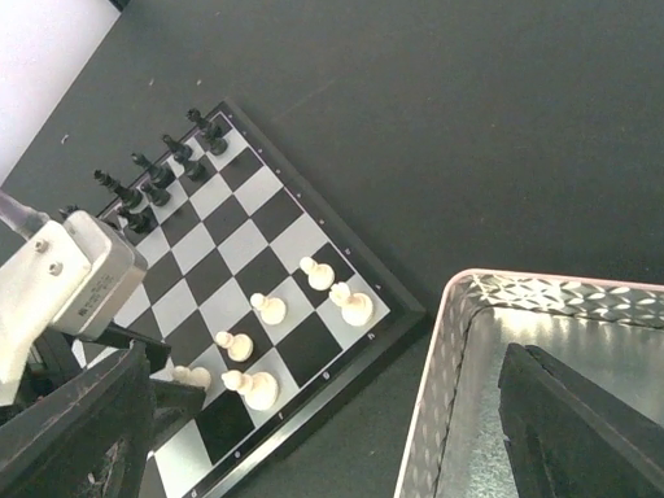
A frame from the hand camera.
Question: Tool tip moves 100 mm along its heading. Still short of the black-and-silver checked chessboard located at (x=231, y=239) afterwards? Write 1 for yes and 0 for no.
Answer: 1

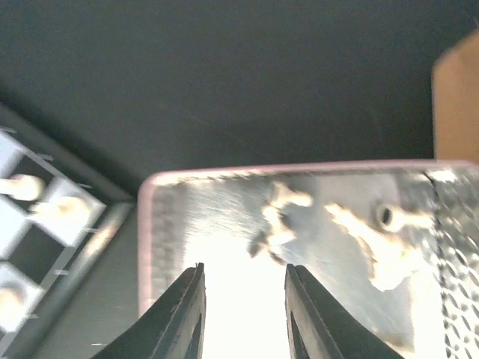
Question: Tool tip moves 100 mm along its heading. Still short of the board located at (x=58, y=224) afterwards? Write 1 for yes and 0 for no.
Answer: 0

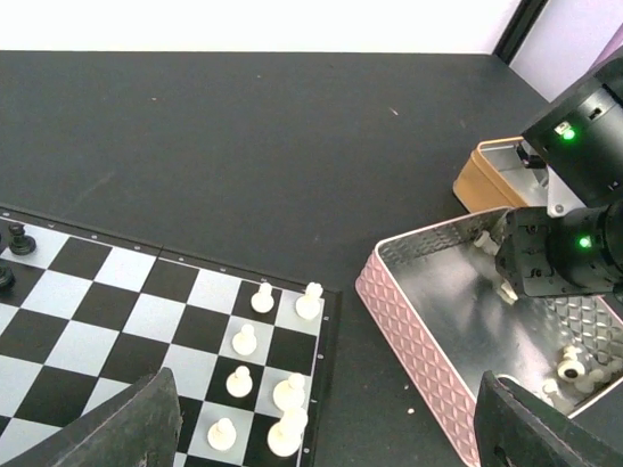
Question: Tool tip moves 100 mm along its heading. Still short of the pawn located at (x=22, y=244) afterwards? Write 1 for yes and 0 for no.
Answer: 1

